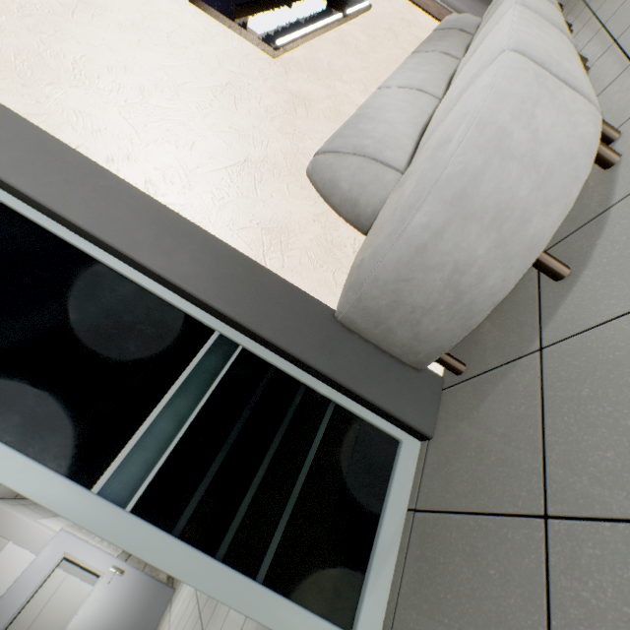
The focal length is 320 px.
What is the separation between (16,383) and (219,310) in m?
0.64

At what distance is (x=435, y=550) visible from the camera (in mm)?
951

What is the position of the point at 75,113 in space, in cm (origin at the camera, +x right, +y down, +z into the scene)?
(-111, -93, 145)

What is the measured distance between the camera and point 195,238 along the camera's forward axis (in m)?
1.32

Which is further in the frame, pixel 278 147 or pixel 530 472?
pixel 278 147

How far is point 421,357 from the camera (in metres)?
1.29

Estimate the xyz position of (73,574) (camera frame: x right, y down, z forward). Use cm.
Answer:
(-373, 400, 486)

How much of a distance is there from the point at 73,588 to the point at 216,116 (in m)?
6.83

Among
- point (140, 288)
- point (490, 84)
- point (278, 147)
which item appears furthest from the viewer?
point (278, 147)

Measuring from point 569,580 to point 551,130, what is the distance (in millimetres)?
1206

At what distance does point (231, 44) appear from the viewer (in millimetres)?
2260

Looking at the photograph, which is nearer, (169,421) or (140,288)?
(169,421)

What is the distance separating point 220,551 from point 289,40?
3.28 meters

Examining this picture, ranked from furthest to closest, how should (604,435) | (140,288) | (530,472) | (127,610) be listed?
(127,610), (140,288), (530,472), (604,435)

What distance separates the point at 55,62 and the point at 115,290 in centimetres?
132

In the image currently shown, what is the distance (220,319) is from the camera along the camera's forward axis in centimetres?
126

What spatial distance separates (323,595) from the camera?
38.7 inches

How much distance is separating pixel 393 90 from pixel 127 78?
176 cm

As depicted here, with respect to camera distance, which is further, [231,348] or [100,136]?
[100,136]

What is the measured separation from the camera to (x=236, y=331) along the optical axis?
1.27 m

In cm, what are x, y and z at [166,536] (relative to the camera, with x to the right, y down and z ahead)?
(-42, 63, 90)

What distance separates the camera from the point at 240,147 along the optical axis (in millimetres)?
1754

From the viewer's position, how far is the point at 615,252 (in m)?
0.96
